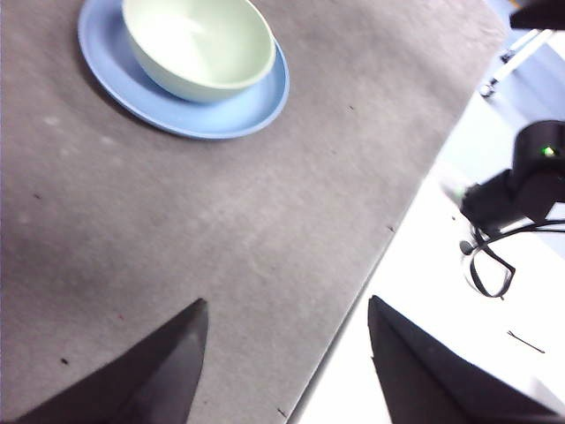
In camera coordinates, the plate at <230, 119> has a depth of 39.8 cm.
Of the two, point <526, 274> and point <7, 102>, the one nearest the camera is point <7, 102>.
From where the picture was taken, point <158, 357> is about 8.7 cm away.
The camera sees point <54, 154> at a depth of 31.6 cm.
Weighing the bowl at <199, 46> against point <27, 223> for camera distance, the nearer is point <27, 223>.
